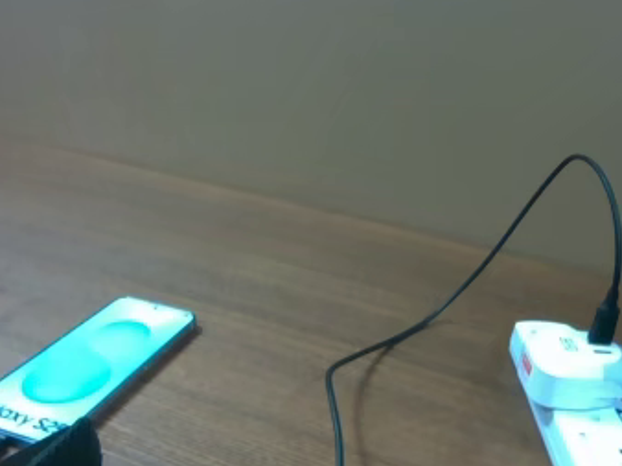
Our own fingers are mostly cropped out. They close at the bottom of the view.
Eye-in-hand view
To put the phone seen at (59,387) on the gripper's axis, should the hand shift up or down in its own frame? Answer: down
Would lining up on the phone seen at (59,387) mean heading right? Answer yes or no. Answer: No
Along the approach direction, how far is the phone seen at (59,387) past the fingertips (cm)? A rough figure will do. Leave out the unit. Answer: 21
